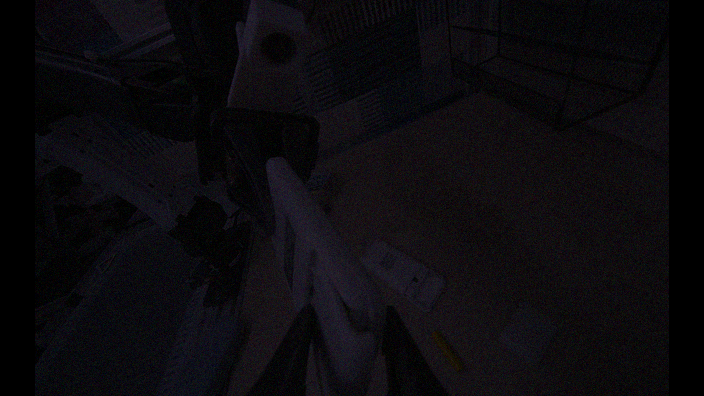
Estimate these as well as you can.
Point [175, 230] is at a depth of 38.9 centimetres.
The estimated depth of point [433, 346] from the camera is 27.6 centimetres.
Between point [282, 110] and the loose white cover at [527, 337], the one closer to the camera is point [282, 110].
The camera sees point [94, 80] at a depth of 23.1 centimetres.
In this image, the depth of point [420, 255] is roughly 36.4 centimetres.
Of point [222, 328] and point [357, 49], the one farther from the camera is point [357, 49].
